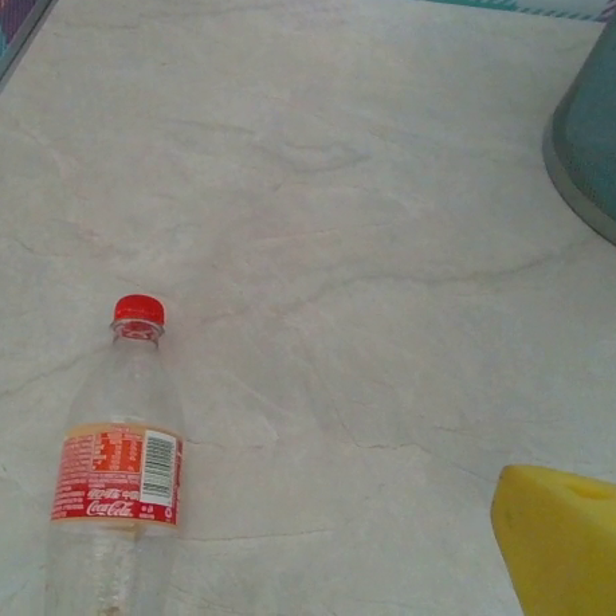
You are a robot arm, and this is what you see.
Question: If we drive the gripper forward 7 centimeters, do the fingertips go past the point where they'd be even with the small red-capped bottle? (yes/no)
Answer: No.

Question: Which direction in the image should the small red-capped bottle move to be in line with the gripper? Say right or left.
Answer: Right.

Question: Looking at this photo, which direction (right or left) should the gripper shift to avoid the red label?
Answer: Right.

